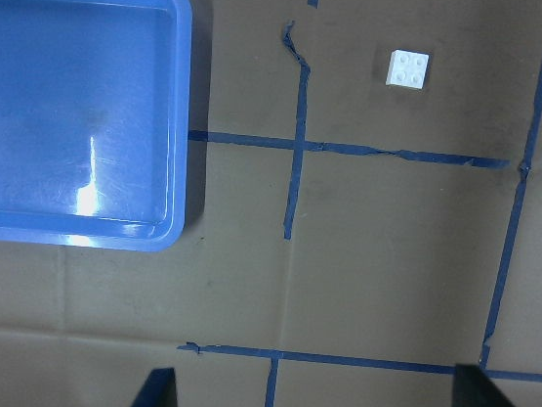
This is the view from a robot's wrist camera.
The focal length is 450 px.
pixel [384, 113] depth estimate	18.3 inches
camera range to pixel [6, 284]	20.3 inches
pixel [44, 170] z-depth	19.2 inches
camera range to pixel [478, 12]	17.5 inches
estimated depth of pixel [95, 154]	19.0 inches
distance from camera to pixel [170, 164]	18.3 inches
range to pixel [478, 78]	18.0 inches
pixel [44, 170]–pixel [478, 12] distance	18.6 inches
